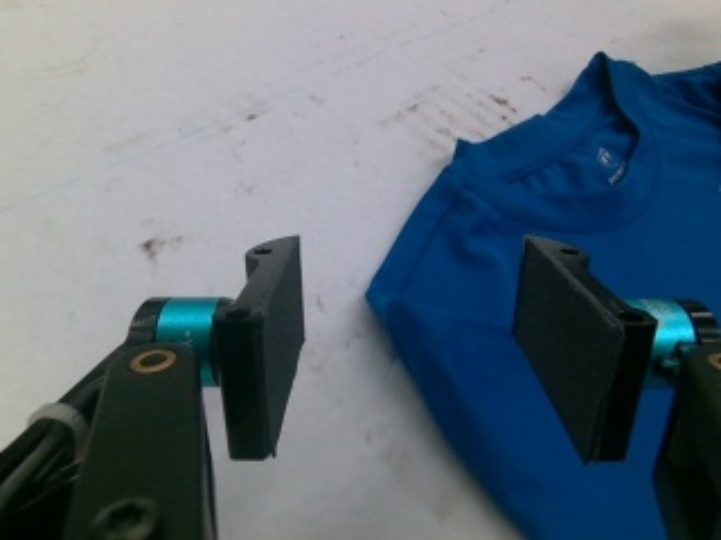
which is nearer, the surface at column 503, row 66 or the surface at column 239, row 122 The nearer one is the surface at column 239, row 122.
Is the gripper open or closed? Open
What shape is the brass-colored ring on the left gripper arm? Round
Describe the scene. Two black gripper jaws with teal cylindrical parts reach in from the bottom of the view. A blue shirt lies on the right, with its collar toward the top. The white surface beneath it has some dark and brownish marks.
The white mat at pixel column 93, row 169 and the surface at column 366, row 514: which of them is farther from the lens? The white mat at pixel column 93, row 169 is farther.
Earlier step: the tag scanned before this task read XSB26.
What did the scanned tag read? XSB26
